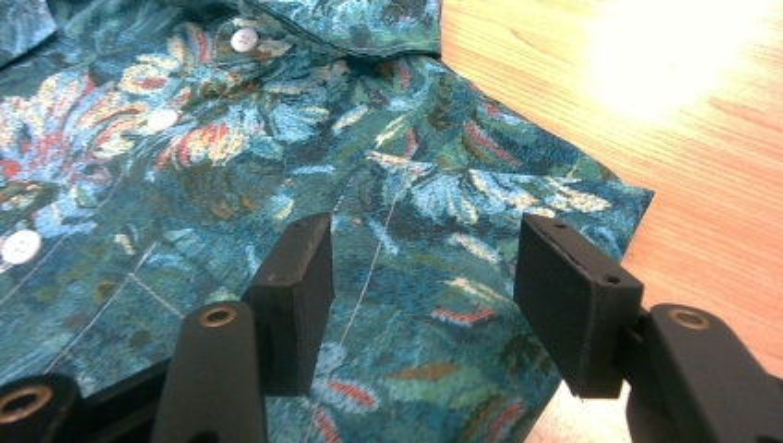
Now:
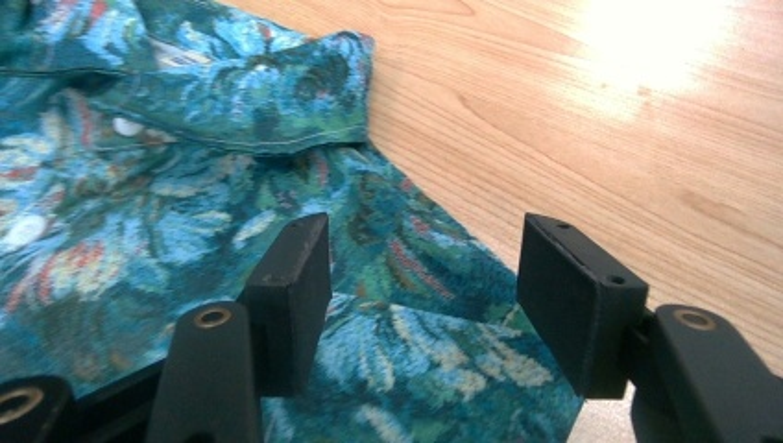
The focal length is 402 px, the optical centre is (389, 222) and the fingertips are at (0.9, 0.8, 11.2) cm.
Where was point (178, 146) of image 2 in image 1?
[283, 59]
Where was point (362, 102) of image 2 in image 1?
[438, 24]
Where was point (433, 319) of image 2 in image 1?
[506, 177]
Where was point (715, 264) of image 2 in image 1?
[741, 148]
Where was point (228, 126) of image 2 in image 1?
[330, 37]
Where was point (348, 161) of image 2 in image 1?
[428, 66]
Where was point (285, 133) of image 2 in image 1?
[376, 44]
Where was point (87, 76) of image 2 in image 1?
[203, 11]
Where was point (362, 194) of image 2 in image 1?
[441, 90]
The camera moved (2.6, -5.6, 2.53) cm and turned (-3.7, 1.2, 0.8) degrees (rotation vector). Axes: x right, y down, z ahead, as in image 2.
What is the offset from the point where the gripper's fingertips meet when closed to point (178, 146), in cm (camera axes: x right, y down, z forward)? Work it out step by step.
In image 1: (283, 59)
Lens distortion: small
Corrected for the turn = (283, 59) rotated by (3.7, -1.2, -0.8) degrees = (268, 28)
Disparity in y = 28 - 146 = -118 px
Pixels from centre = 28 - 222 = -194 px
Depth = (focal length * move down - pixels from centre * move ahead) / disparity = (402 * (-5.6) - (-194) * 2.53) / (-118) = (-2251.2 - (-490.82)) / (-118) = -1760.38 / (-118) = 14.9 cm
Right of the camera = (x - centre x) * depth / focal length = (178 - 389) * 14.9 / 402 = -7.8 cm
Down from the camera = (y - centre y) * depth / focal length = (146 - 222) * 14.9 / 402 = -2.8 cm
Offset = (right, down, depth) - fingertips = (-7.8, -2.8, 14.9) - (0.9, 0.8, 11.2) = (-8.7, -3.6, 3.7) cm
If I closed now, would that point be between the fingertips? no
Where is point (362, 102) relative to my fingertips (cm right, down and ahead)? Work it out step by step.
In image 1: (438, 24)
Lens distortion: small
Corrected for the turn = (438, 24) rotated by (3.7, -1.2, -0.8) degrees = (428, -9)
Disparity in y = -9 - 102 = -111 px
Pixels from centre = -9 - 222 = -231 px
Depth = (focal length * move down - pixels from centre * move ahead) / disparity = (402 * (-5.6) - (-231) * 2.53) / (-111) = (-2251.2 - (-584.43)) / (-111) = -1666.77 / (-111) = 15.0 cm
Right of the camera = (x - centre x) * depth / focal length = (362 - 389) * 15.0 / 402 = -1.0 cm
Down from the camera = (y - centre y) * depth / focal length = (102 - 222) * 15.0 / 402 = -4.5 cm
Offset = (right, down, depth) - fingertips = (-1.0, -4.5, 15.0) - (0.9, 0.8, 11.2) = (-1.9, -5.3, 3.8) cm
If I closed now, would that point be between the fingertips? no
